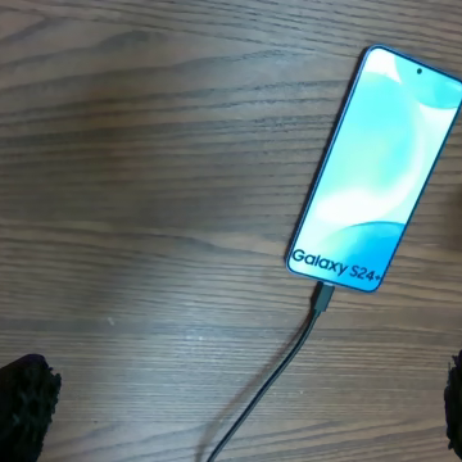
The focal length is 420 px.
Measured sideways from the fingers, the position of the phone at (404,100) is 98 mm right.
Looking down the gripper's axis, the fingertips are behind the phone by 214 mm.
In the gripper frame, the vertical correction needed to align with the phone is 30 mm up.
